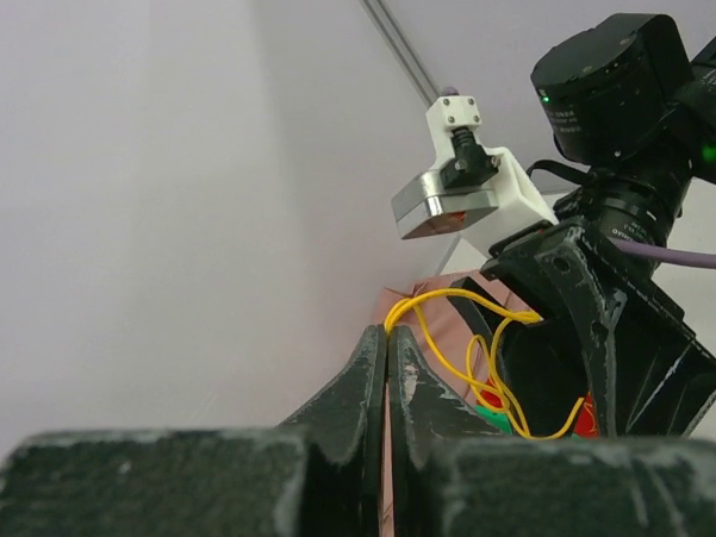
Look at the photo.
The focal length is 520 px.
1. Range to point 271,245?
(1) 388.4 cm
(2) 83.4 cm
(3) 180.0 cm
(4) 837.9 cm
2
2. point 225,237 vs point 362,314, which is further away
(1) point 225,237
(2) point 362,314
2
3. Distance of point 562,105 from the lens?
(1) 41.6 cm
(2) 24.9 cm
2
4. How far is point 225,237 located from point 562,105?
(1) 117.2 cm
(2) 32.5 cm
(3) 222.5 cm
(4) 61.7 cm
4
